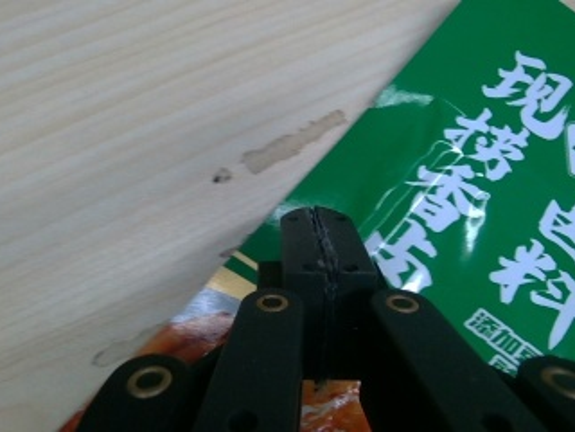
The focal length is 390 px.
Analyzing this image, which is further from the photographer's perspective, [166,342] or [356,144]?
[356,144]

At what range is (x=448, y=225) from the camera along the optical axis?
0.127 m

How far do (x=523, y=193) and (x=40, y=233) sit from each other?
0.514 feet

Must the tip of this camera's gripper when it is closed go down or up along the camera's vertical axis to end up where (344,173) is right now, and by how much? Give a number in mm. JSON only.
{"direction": "up", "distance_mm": 21}

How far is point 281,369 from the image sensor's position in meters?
0.055

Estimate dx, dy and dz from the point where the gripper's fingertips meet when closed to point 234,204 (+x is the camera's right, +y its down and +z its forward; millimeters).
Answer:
(-24, -11, 11)

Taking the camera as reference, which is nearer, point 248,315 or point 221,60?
point 248,315

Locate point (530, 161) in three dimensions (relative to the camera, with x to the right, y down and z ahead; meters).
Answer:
(0.084, -0.019, 0.136)

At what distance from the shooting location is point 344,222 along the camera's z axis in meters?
0.095

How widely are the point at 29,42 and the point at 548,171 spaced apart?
0.190 m

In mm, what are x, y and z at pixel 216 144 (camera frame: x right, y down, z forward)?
(-24, -24, 130)

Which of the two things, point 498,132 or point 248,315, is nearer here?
point 248,315

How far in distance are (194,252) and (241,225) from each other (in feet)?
0.054

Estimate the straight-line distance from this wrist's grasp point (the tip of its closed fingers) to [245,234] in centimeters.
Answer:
2.2

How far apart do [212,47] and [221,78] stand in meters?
0.014

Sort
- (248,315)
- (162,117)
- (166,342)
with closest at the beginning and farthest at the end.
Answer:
(248,315), (166,342), (162,117)

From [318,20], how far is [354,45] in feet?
0.057

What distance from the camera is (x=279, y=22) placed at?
147mm

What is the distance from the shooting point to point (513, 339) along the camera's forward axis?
0.385ft

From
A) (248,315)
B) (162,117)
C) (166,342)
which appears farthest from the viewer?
(162,117)

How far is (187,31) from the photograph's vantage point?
0.143 metres

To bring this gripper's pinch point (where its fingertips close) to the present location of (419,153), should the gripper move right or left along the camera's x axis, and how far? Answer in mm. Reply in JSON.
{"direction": "right", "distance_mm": 38}

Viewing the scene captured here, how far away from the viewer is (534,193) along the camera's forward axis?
0.132 meters

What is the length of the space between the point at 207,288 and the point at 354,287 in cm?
5.4

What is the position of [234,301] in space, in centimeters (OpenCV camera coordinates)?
(-1.5, 2.5, 11.2)

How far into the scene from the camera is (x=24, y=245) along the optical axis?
0.116 m

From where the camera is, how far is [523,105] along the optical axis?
0.142 meters
